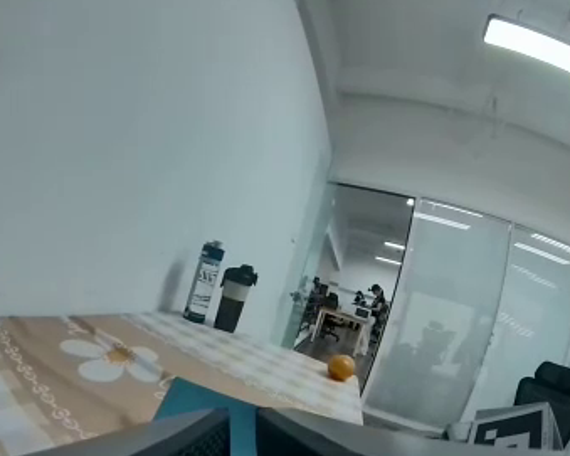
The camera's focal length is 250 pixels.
Is the surface at (451, 204) nearer to the camera than the surface at (86, 335), or the other way round? Answer in a sentence.
The surface at (86, 335) is in front.
Which one is closer up, the surface at (397, 293) or the surface at (239, 236)? Answer in a sentence.
The nearer one is the surface at (239, 236).
The surface at (439, 377) — depth? Tell me briefly.
Roughly 2.5 metres.
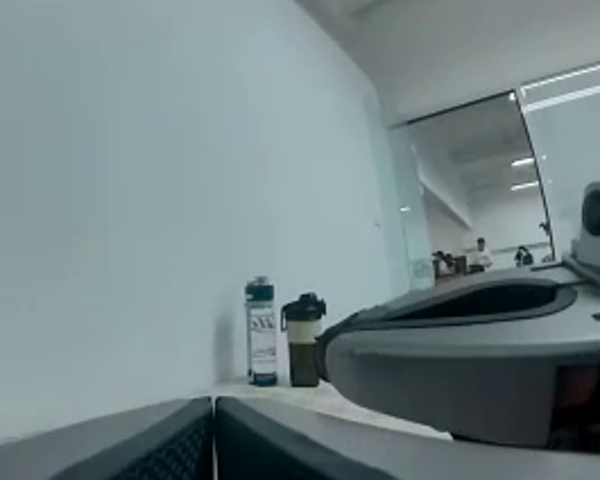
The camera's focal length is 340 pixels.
Is the surface at (460, 386) nearer to the camera than the surface at (195, 392), or the other way round? Answer in a sentence.
The surface at (460, 386) is in front.
Which one is closer up, the surface at (304, 268) or the surface at (238, 288)? Answer in a sentence.
The nearer one is the surface at (238, 288).
The surface at (295, 141) — depth? Tell me briefly.
Roughly 1.3 metres.
